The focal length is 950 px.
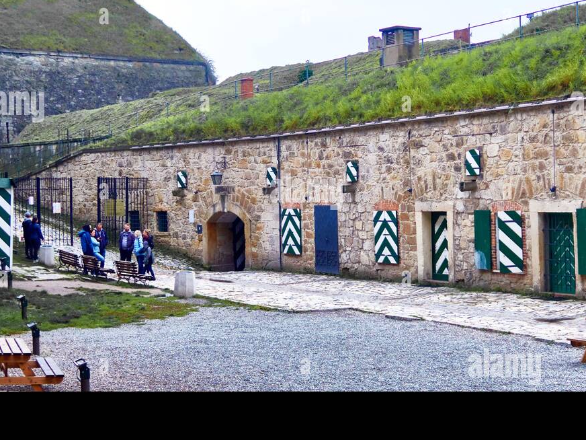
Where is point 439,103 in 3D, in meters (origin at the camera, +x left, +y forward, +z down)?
(-3.04, 19.66, -2.41)

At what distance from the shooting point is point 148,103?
3694cm

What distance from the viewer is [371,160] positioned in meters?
21.0

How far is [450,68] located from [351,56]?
11462 millimetres

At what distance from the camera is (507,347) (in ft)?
38.2

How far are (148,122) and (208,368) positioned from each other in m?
22.7

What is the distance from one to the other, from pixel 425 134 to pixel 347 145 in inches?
101

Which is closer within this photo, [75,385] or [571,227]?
[75,385]

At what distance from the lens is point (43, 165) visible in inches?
1314

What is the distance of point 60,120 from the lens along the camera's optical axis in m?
39.7

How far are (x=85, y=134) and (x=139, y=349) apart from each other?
79.4ft

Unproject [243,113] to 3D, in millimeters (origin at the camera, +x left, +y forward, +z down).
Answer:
(1357, 26220, -2930)

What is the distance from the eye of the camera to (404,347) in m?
11.8

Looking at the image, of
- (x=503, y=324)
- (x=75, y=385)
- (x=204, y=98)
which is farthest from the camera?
(x=204, y=98)

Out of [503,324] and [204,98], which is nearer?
[503,324]

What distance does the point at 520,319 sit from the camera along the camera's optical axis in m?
14.4

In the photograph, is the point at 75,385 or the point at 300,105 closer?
the point at 75,385

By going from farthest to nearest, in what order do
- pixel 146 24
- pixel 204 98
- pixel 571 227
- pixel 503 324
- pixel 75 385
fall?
pixel 146 24 > pixel 204 98 > pixel 571 227 > pixel 503 324 > pixel 75 385

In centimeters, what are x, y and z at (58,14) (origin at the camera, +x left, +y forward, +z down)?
(1148, 4689, -1007)

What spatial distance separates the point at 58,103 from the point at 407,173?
88.3 ft

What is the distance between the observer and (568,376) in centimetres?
968

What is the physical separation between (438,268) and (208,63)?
30342 millimetres

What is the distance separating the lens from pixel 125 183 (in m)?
28.4
